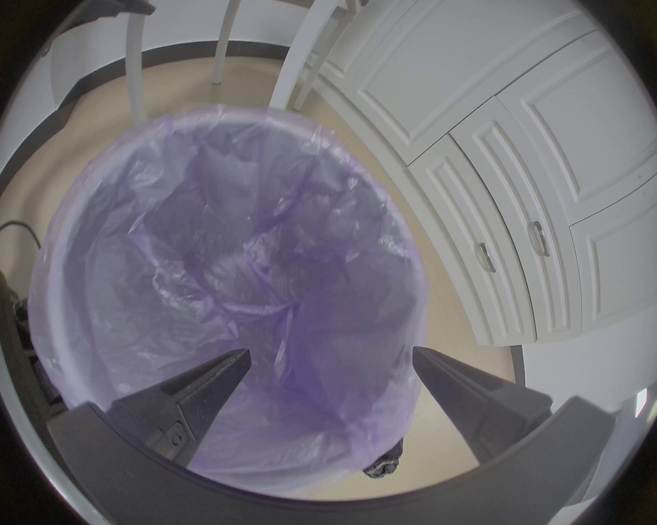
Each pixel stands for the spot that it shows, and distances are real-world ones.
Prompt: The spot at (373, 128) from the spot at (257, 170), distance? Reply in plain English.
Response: Around 64.2 cm.

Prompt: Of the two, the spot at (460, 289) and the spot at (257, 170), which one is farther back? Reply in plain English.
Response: Farther: the spot at (460, 289)

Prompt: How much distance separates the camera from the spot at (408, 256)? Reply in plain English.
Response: 12.4 cm.

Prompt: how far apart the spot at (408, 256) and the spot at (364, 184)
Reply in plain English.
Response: Straight line: 6.6 cm.

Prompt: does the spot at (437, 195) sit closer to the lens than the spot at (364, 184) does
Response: no

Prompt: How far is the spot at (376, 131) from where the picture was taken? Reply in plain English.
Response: The spot at (376, 131) sits about 55.5 cm away.

